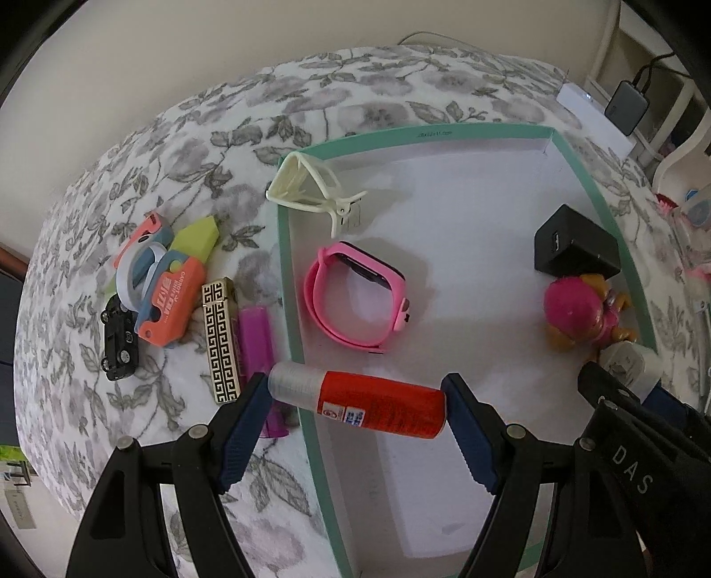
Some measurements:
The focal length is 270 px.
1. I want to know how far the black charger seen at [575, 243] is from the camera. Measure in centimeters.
approximately 11.1 cm
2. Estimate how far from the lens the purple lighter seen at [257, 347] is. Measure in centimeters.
approximately 15.7 cm
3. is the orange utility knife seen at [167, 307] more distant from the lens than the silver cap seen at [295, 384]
yes
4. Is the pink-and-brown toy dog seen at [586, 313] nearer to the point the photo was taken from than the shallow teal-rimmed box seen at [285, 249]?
yes
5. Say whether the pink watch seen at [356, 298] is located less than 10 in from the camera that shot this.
yes
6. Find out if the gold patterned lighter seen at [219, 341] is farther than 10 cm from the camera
yes
